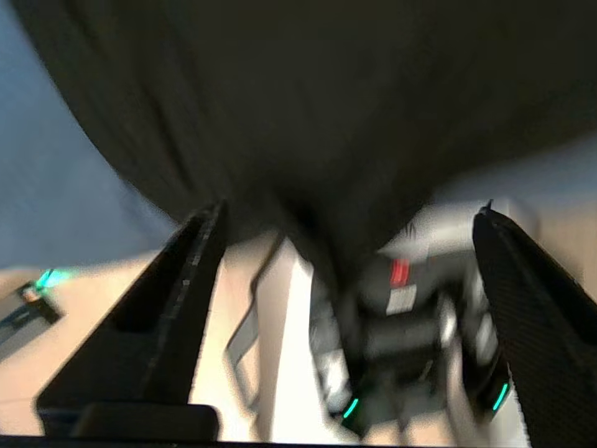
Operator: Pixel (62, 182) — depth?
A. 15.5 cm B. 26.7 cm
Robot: B.
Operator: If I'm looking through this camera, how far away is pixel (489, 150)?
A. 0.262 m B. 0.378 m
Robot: A.
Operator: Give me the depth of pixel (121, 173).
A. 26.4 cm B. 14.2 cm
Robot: A.
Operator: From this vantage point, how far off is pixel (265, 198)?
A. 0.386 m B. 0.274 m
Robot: B.
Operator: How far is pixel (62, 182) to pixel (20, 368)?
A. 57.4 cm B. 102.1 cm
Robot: B.
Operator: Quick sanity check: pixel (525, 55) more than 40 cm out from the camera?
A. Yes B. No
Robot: B.
